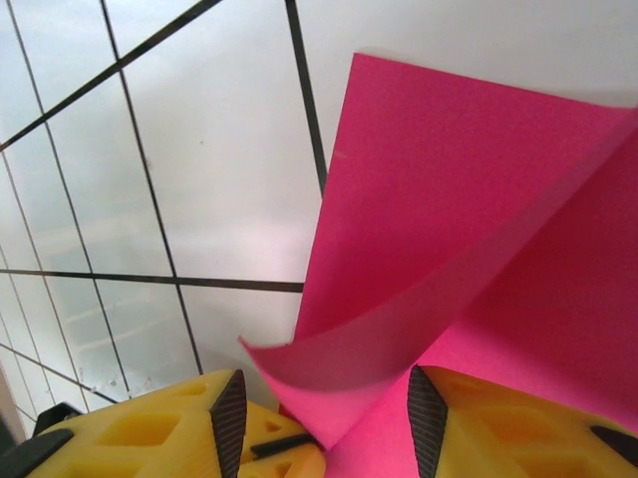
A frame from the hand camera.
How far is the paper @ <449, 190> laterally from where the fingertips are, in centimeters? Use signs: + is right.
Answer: +3.0
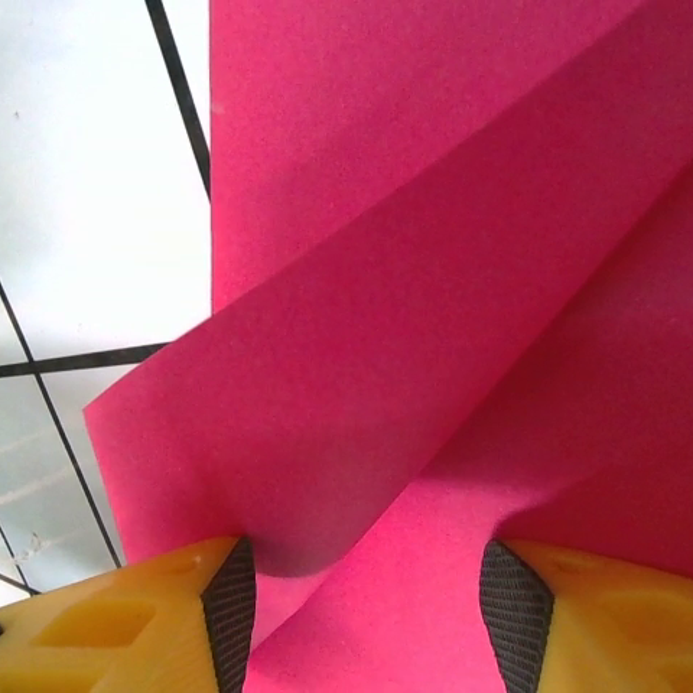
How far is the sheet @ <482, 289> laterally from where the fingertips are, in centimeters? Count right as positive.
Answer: +1.3
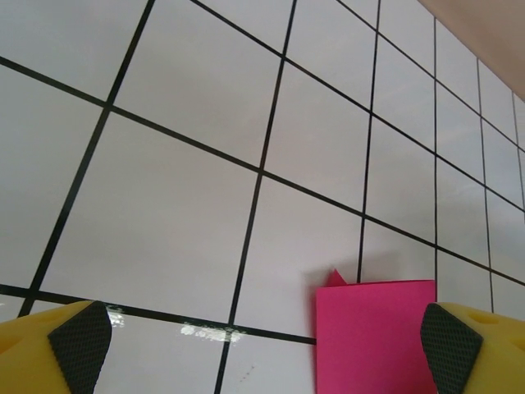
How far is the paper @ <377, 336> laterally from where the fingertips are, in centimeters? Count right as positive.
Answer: +7.8
